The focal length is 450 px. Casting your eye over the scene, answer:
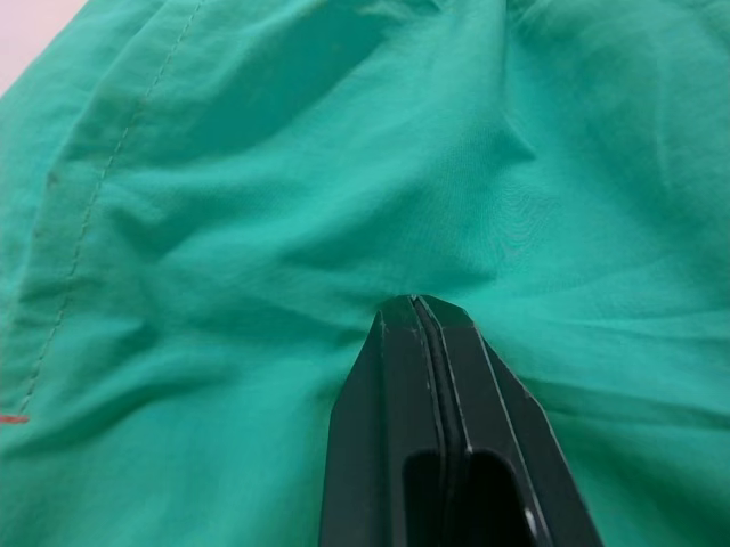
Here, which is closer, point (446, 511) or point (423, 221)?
point (446, 511)

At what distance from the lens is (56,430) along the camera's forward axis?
0.237 ft

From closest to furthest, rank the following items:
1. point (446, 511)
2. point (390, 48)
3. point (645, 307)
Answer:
point (446, 511)
point (645, 307)
point (390, 48)

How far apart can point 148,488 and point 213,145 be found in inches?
2.72

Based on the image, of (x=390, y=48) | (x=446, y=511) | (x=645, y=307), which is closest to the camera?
(x=446, y=511)

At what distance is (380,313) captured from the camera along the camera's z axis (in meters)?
0.078

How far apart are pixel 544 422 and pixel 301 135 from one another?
0.082 metres

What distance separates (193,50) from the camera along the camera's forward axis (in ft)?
0.338

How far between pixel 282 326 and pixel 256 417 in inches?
0.70

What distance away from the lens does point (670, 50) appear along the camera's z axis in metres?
0.094

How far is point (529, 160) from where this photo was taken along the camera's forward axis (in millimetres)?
107

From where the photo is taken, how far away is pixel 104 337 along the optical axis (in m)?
0.079

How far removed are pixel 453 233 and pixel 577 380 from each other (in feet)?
0.127

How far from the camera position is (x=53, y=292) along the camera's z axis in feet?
0.258

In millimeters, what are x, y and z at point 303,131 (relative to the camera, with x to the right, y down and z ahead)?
(-15, -35, 109)

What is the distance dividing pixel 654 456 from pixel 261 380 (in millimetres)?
69

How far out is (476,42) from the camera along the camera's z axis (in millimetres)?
114

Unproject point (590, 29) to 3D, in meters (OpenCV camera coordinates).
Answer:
(0.053, -0.057, 0.103)

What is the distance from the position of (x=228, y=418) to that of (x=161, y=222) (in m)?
0.040

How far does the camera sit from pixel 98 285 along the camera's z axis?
0.082m

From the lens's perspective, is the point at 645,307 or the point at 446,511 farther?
the point at 645,307

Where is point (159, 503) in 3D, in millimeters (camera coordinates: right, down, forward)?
(-34, 38, 73)
